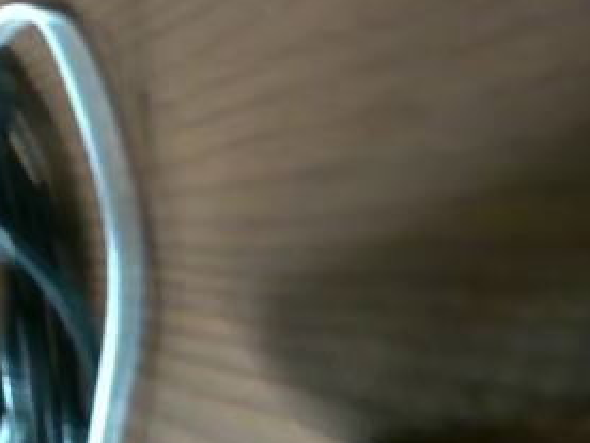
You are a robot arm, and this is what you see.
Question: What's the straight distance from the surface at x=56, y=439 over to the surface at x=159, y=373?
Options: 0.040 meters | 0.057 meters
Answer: 0.040 meters

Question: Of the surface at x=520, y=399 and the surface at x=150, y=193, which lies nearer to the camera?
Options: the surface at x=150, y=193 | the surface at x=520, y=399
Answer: the surface at x=520, y=399

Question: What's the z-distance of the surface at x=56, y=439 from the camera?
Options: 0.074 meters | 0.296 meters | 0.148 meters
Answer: 0.148 meters

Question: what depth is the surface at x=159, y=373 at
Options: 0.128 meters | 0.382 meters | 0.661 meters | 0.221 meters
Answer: 0.128 meters

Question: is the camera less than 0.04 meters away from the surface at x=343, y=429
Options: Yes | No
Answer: No

